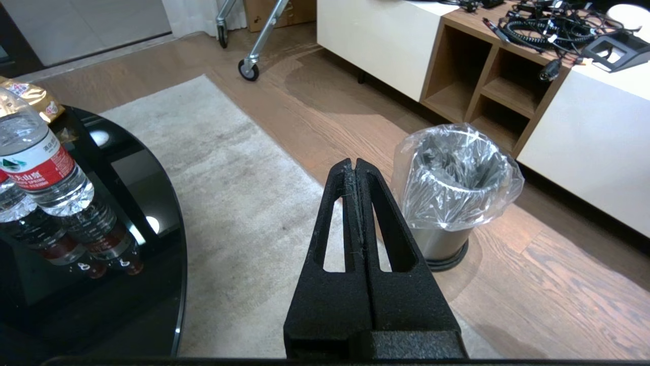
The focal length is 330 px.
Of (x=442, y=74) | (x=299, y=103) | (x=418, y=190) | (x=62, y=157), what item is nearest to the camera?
(x=62, y=157)

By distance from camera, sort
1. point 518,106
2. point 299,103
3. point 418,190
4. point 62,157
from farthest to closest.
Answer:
point 299,103 → point 518,106 → point 418,190 → point 62,157

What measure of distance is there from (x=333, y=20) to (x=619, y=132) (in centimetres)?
103.9

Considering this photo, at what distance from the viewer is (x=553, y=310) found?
2.648ft

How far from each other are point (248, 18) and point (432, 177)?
167.8cm

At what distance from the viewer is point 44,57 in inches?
65.77

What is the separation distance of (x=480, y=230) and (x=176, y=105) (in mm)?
1229

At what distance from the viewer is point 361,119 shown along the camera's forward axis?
1319mm

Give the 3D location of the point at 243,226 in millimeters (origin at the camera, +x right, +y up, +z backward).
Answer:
(-236, -107, -960)

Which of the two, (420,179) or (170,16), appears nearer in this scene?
(420,179)

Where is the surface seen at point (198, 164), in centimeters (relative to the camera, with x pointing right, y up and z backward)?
(-43.3, 8.8, -113.1)

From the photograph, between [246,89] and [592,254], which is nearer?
[592,254]

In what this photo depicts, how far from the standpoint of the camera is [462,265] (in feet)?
2.901

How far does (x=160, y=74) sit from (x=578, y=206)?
1.741 meters

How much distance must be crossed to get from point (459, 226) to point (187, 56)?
5.182ft

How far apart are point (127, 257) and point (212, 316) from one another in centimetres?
45.9

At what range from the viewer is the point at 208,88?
1445 millimetres

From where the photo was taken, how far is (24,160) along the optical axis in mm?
362

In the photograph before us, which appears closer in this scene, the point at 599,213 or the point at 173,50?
the point at 599,213

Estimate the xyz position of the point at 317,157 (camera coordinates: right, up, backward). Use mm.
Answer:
(-26, 115, -1167)

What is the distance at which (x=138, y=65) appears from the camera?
5.229 feet

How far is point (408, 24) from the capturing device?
106.5 cm

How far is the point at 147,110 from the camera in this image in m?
1.339
